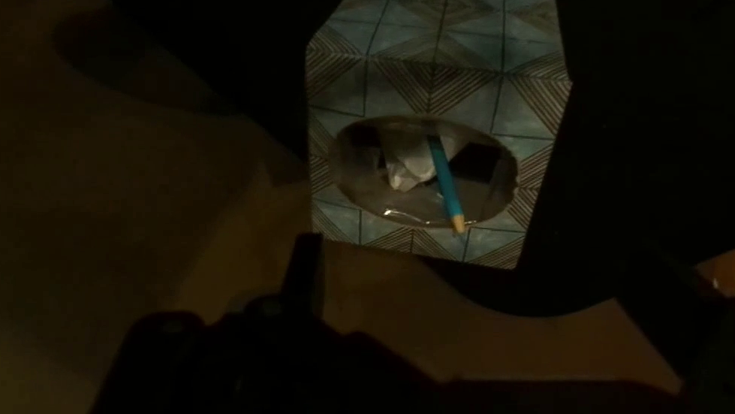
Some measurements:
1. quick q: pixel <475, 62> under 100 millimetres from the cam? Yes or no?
no
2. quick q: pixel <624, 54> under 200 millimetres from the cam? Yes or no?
no
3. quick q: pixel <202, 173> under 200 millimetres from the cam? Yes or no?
no
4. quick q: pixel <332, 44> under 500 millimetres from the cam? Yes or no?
yes
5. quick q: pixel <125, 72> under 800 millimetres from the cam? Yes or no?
yes
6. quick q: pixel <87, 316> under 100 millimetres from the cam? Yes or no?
no
